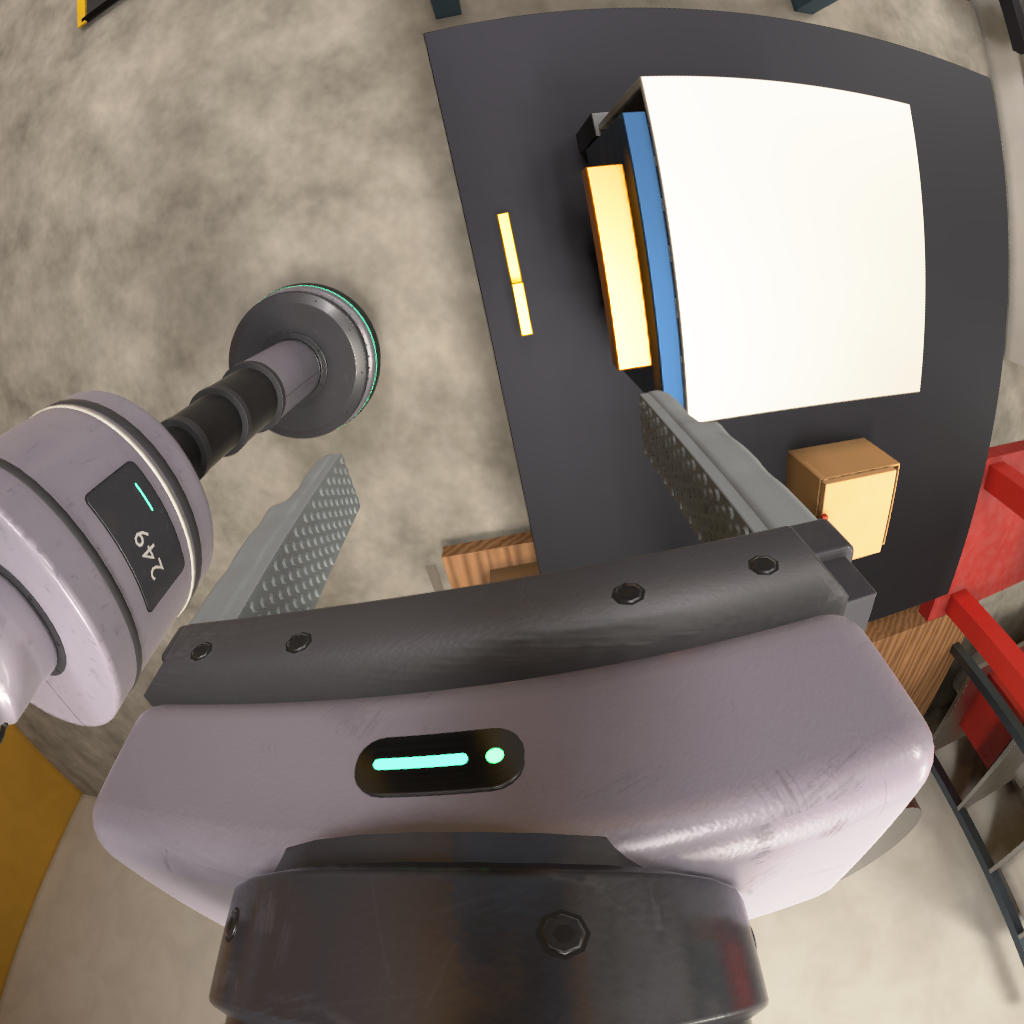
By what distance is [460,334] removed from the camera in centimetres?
144.5

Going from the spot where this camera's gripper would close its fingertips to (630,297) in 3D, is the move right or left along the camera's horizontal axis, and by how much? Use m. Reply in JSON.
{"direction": "right", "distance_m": 0.107}

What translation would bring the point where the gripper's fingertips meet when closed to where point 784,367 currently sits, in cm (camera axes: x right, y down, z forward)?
(25.0, -10.6, 21.1)

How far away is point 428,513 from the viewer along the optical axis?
5.723 ft

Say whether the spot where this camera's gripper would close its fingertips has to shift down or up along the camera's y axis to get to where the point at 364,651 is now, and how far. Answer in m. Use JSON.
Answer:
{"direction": "down", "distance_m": 0.042}

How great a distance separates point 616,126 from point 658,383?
225 millimetres

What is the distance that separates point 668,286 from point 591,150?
0.656 ft

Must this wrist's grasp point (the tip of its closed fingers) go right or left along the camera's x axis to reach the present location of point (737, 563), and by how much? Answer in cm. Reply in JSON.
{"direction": "right", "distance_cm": 4.0}

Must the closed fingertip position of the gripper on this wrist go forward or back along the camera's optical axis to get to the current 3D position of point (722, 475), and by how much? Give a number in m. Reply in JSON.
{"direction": "back", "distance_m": 0.071}

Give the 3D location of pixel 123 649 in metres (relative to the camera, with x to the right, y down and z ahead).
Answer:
(-0.387, 0.137, 0.389)

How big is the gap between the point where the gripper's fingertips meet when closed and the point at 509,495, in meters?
1.533

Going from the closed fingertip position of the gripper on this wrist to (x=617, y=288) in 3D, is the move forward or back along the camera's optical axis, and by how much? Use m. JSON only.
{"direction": "forward", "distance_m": 0.206}

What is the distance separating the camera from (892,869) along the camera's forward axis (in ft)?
6.169

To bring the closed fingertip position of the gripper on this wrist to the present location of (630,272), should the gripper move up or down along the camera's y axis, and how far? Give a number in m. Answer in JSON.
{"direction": "up", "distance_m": 0.177}

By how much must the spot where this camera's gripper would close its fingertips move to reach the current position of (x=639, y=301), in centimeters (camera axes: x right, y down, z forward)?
(11.5, -15.6, 21.1)

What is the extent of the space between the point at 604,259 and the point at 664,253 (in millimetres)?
51

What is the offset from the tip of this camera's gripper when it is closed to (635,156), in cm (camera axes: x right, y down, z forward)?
(10.1, -25.0, 13.0)

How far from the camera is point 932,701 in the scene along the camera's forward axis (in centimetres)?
260.9

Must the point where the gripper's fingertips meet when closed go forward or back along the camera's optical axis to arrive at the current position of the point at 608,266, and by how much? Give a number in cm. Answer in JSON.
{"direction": "forward", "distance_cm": 19.7}

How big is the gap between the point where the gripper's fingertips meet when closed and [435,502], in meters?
1.560
